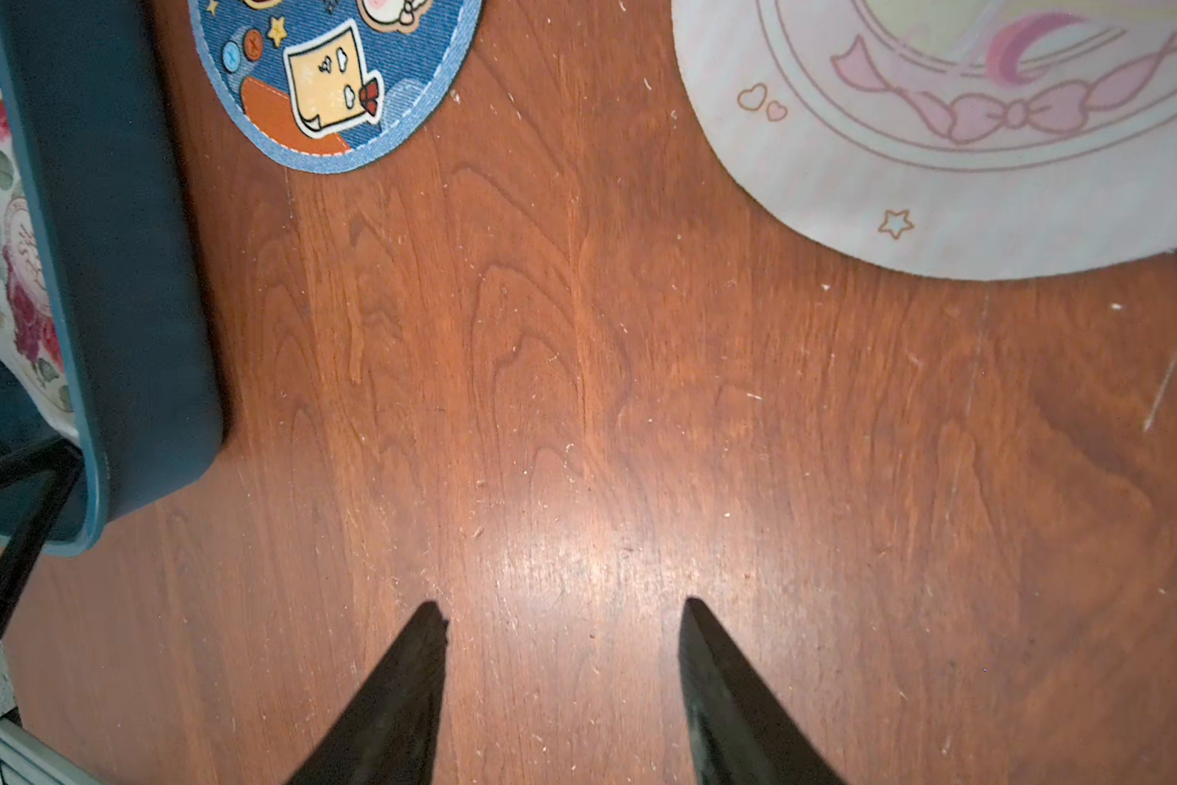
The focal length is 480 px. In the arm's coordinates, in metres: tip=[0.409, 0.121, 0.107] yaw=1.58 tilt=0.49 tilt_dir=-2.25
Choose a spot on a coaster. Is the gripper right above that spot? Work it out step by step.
Coaster: at (333, 23)
Going straight down, the gripper lands at: (666, 462)
Offset right in the picture ≈ -0.147 m
Offset up in the picture ≈ 0.164 m
Picture right, in the arm's axes = (cos(yaw), sin(yaw)) = (cos(1.58), sin(1.58)) = (-0.009, 1.000)
Picture up, in the arm's axes = (-sin(yaw), cos(yaw)) = (-1.000, -0.009)
Move = offset right * picture right + offset up * picture up = -0.147 * (-0.009, 1.000) + 0.164 * (-1.000, -0.009) = (-0.163, -0.148) m
New position = tip + move = (0.409, 0.121) + (-0.163, -0.148) = (0.246, -0.027) m
Length of the move = sqrt((-0.163)^2 + (-0.148)^2) = 0.220 m
Lined up (within 0.02 m)? 0.220 >= 0.02, so no
